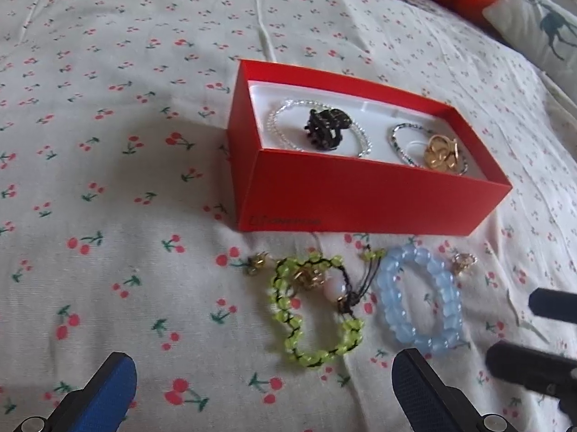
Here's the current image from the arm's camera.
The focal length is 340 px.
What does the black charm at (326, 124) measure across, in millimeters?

approximately 21 mm

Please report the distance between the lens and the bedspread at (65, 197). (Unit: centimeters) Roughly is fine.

approximately 17 cm

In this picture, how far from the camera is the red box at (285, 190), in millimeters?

approximately 161 mm

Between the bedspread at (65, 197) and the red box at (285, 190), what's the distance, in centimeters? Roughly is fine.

approximately 13 cm

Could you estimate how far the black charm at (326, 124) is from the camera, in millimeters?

approximately 171 mm

